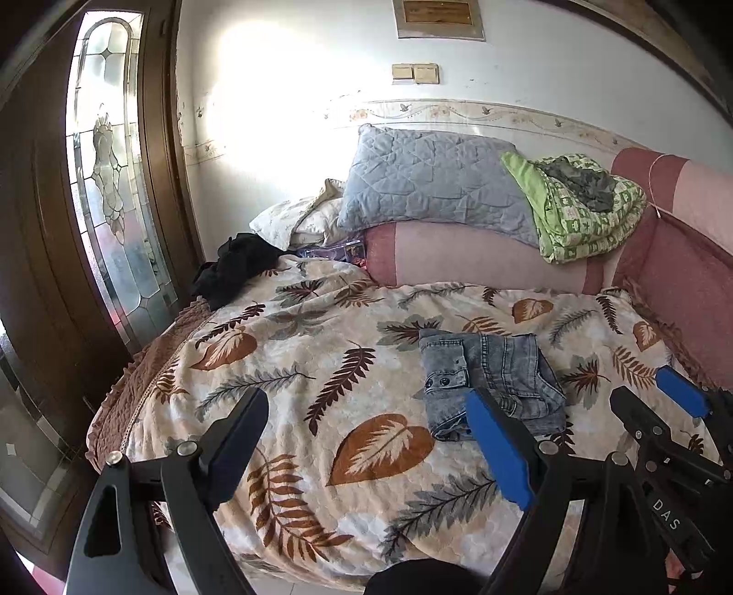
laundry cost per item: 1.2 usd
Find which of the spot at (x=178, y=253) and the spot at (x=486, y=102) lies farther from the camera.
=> The spot at (x=178, y=253) is more distant.
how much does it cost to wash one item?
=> 1.2 usd
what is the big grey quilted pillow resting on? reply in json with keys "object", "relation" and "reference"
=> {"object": "grey quilted pillow", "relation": "on", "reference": "pink cushioned backrest"}
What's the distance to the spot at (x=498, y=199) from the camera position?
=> About 67.1 cm from the camera.
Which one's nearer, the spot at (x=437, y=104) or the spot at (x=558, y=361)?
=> The spot at (x=558, y=361), by the look of it.
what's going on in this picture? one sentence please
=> black gripper arms with blue pads reach toward a bed or sofa with a patterned cover, with folded denim, a pillow and some other fabrics on it, beside a door with decorative glass.
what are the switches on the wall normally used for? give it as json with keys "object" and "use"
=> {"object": "wall switches", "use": "turning lights or other electrics on and off"}
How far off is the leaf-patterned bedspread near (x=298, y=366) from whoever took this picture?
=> About 51.1 cm from the camera.
